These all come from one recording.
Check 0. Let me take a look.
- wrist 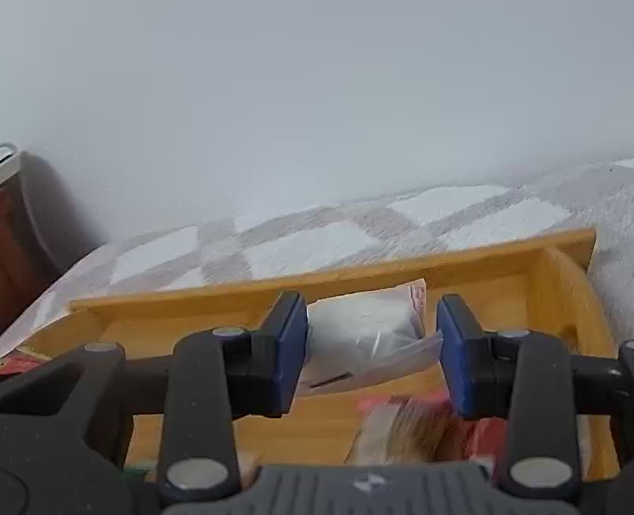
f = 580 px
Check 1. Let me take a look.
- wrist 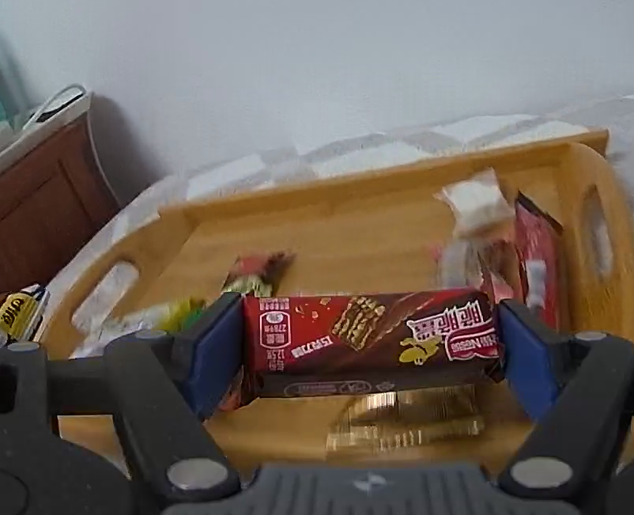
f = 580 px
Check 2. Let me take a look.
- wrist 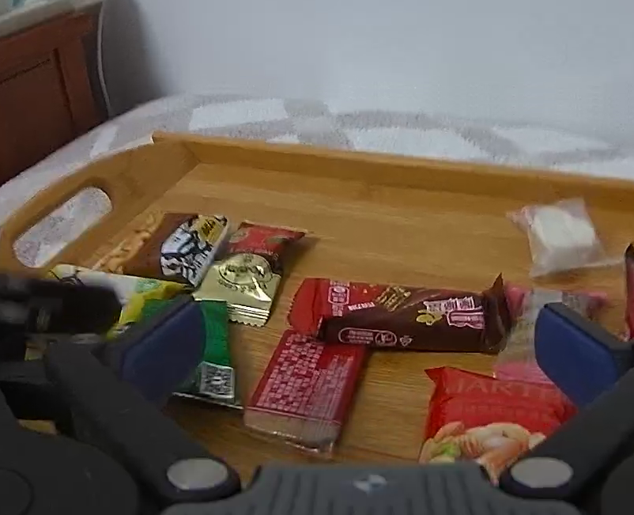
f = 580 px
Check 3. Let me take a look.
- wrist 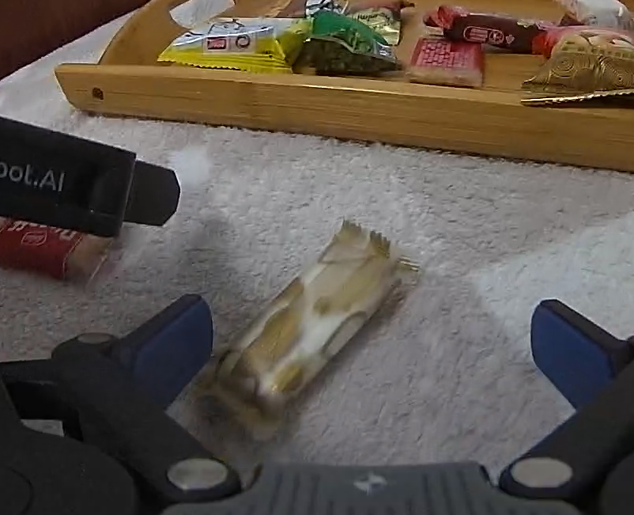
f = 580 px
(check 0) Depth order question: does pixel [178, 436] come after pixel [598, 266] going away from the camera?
No

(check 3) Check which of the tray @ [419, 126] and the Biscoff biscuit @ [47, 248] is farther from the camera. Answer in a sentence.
I think the tray.

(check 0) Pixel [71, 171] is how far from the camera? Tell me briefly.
Estimated at 26.1 inches.

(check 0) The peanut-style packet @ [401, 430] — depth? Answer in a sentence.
The depth is 8.7 inches.

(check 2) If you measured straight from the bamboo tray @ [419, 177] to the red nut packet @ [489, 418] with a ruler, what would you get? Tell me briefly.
Looks like 8.2 inches.

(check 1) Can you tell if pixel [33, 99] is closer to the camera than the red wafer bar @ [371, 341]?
No

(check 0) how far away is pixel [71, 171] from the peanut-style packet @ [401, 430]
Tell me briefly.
Around 22.6 inches, point to point.

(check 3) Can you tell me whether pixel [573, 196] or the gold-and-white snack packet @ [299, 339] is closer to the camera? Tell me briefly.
the gold-and-white snack packet @ [299, 339]

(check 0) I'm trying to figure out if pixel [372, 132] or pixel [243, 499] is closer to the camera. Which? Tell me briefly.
Going with pixel [243, 499].

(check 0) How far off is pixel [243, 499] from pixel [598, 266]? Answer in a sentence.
They're about 12.2 inches apart.

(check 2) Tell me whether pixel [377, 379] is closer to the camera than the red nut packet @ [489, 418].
No

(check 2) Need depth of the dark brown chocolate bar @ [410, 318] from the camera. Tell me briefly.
Around 9.2 inches.

